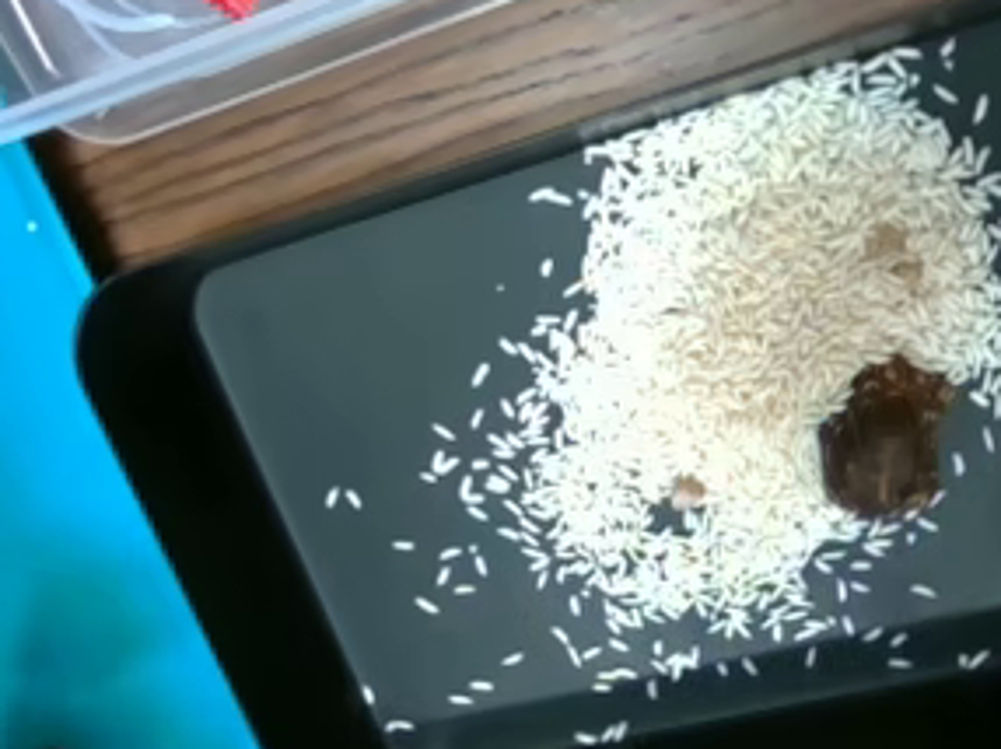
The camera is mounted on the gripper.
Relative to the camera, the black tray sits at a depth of 30 centimeters.
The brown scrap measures 3 centimeters across.
